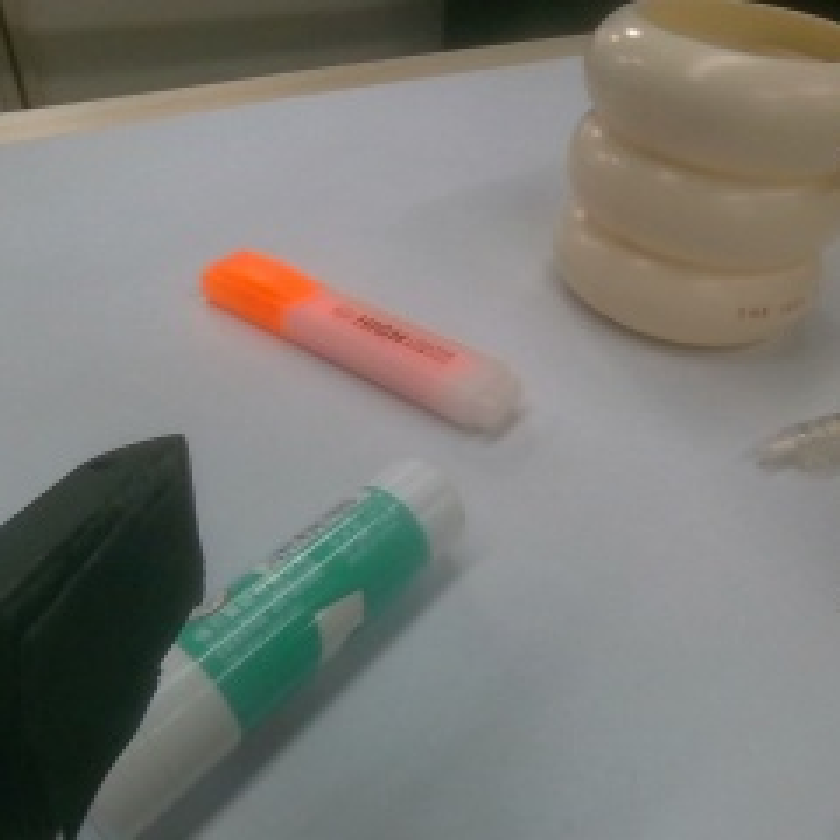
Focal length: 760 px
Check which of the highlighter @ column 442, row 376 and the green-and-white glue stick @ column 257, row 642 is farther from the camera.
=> It would be the highlighter.
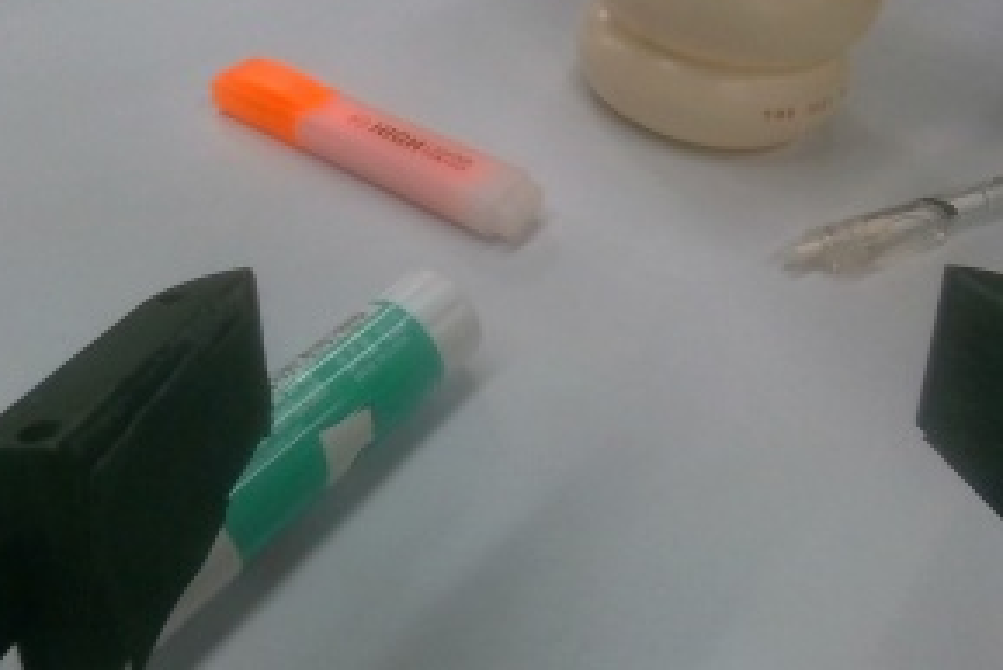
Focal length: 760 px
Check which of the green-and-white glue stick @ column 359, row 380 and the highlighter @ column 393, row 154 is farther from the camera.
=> It would be the highlighter.
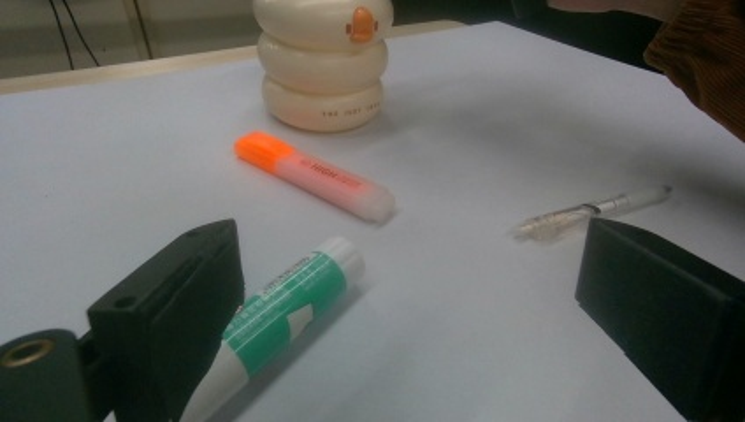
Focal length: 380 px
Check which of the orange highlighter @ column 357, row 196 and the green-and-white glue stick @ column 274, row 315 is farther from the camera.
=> It would be the orange highlighter.
